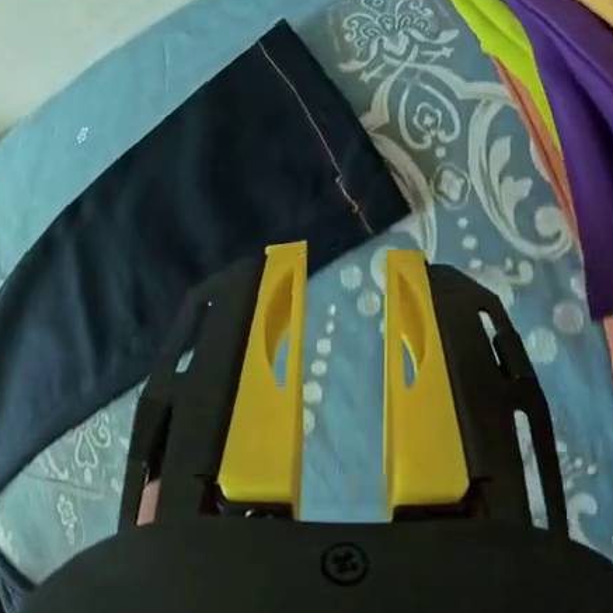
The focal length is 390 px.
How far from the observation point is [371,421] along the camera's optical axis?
0.26 m

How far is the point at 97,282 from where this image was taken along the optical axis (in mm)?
394

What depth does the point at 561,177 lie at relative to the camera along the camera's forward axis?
208 mm

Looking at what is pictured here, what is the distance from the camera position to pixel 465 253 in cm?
24.6

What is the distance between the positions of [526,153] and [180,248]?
0.30m

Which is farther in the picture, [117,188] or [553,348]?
[117,188]

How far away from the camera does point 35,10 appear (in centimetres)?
40.9

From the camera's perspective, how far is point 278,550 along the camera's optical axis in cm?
5.1

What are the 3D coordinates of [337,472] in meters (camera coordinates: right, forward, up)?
(0.020, 0.265, -0.116)

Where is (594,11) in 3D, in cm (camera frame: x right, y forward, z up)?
(11.4, 10.2, 11.6)

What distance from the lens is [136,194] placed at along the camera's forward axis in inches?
15.10

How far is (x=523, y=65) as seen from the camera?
183 millimetres

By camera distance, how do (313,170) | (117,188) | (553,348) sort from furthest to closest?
1. (117,188)
2. (313,170)
3. (553,348)

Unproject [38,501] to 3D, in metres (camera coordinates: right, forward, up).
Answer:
(-0.354, 0.426, -0.261)

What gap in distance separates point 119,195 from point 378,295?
305mm

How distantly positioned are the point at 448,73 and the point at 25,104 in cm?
75.3

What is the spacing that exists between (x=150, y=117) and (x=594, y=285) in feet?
1.50

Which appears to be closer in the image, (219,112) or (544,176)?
(544,176)

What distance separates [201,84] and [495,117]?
307 mm

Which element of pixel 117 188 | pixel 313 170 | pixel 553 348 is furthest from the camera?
pixel 117 188

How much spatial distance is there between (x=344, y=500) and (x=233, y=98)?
35.3 centimetres

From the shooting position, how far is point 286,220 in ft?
0.98
